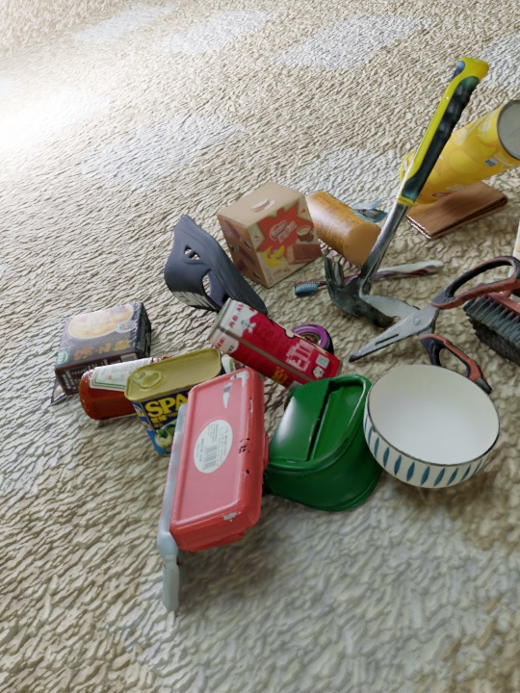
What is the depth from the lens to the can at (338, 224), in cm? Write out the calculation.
Opposite edges: (305, 198), (374, 243)
True size parallel to the image plane ≈ 10.7 cm
Size in the image = √((374 - 305)² + (243 - 198)²) = 82 px
Focal length ≈ 880 px
Distance = focal length × true size / size in the image = 880 × 10.7 / 82 = 114.8 cm
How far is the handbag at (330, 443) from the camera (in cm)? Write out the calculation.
Opposite edges: (326, 378), (326, 511)
True size parallel to the image plane ≈ 12.4 cm
Size in the image = 511 - 378 = 133 px
Distance = focal length × true size / size in the image = 880 × 12.4 / 133 = 82.0 cm
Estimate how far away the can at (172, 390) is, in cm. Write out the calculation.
Opposite edges: (225, 355), (156, 451)
True size parallel to the image plane ≈ 12.1 cm
Size in the image = √((225 - 156)² + (451 - 355)²) = 118 px
Distance = focal length × true size / size in the image = 880 × 12.1 / 118 = 90.2 cm
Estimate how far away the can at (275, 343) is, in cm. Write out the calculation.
Opposite edges: (219, 311), (335, 377)
True size parallel to the image plane ≈ 13.4 cm
Size in the image = √((335 - 219)² + (377 - 311)²) = 133 px
Distance = focal length × true size / size in the image = 880 × 13.4 / 133 = 88.7 cm
